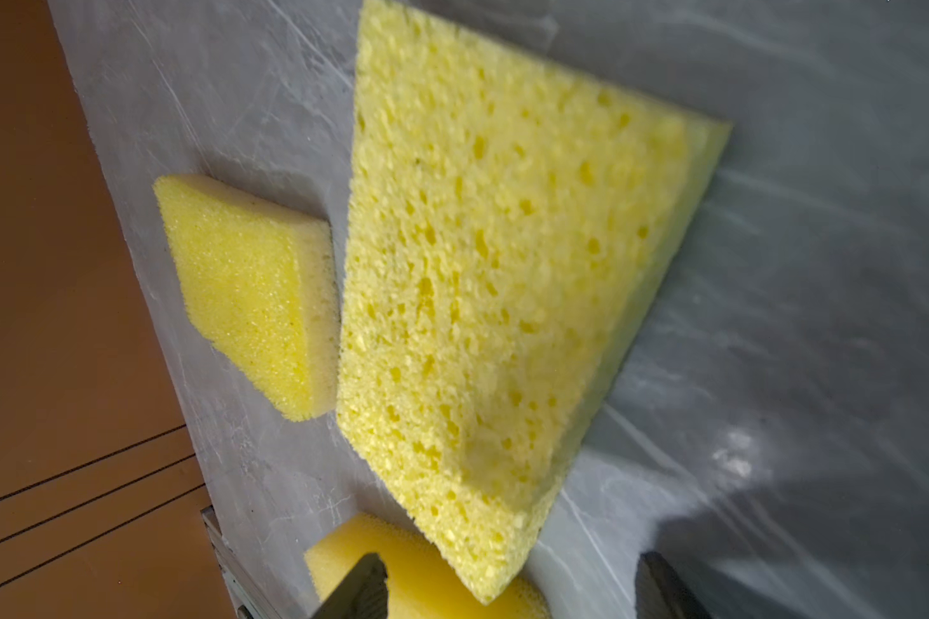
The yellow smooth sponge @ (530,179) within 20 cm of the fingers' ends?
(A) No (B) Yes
(B)
